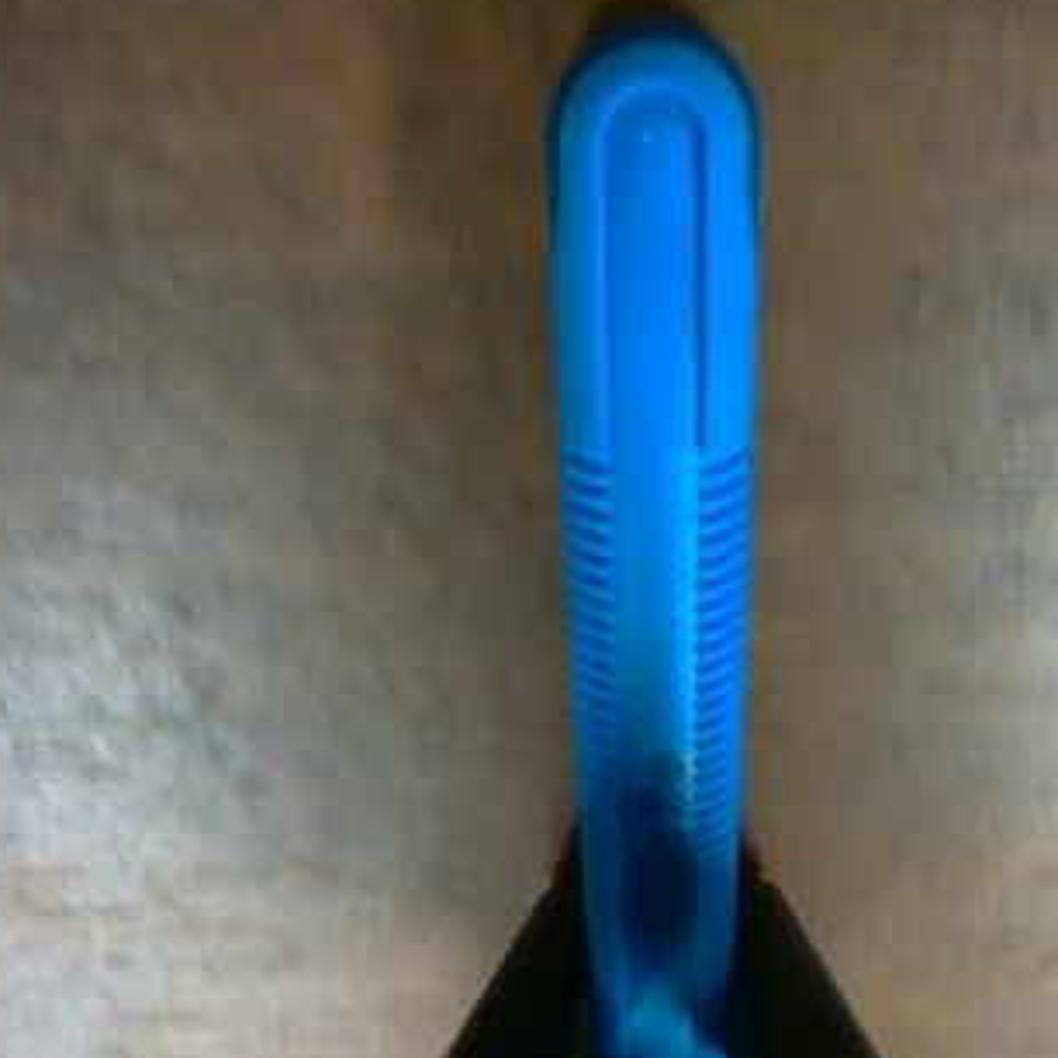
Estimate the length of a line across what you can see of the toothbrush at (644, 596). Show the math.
Physical span ≈ 1.1 cm
Edges: (568, 596), (745, 596)
Apparent span = 745 - 568 = 177 px
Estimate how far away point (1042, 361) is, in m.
0.069
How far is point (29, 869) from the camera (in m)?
0.093
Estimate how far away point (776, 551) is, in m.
0.077
